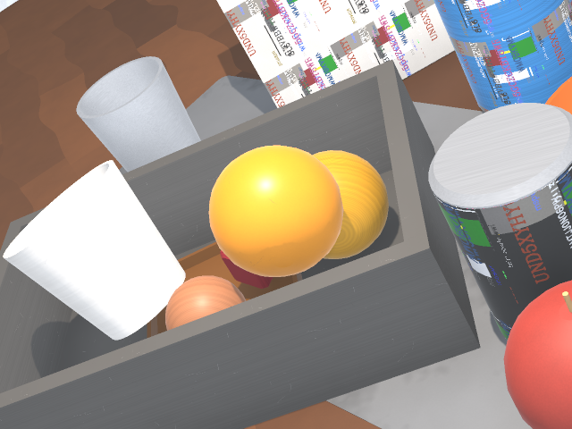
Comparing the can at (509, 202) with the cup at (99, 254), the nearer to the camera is the can.
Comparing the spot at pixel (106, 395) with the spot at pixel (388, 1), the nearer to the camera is the spot at pixel (106, 395).
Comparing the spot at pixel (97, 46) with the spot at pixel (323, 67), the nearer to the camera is the spot at pixel (323, 67).
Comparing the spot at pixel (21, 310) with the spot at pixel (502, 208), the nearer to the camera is the spot at pixel (502, 208).
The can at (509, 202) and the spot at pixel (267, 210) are 139 millimetres apart.
